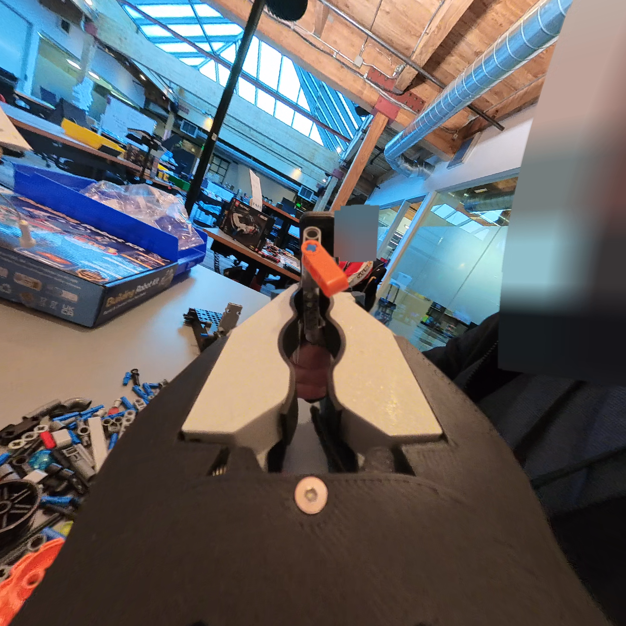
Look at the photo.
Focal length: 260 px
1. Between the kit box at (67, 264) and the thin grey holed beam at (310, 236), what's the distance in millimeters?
353 mm
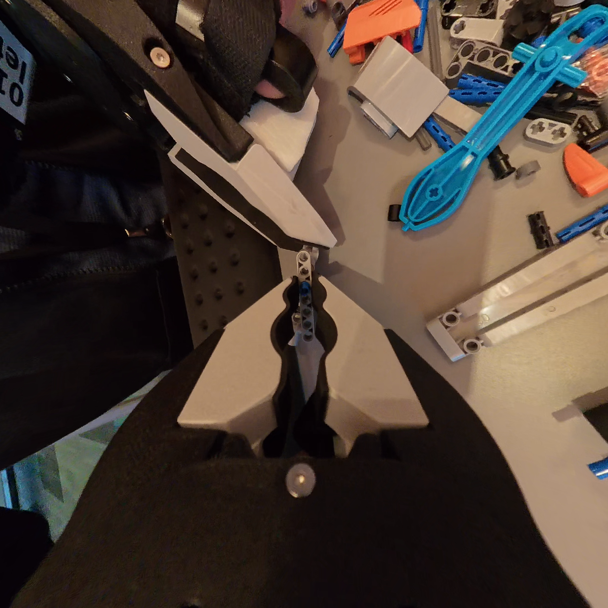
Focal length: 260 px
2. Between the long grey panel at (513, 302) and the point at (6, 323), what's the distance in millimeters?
305 mm
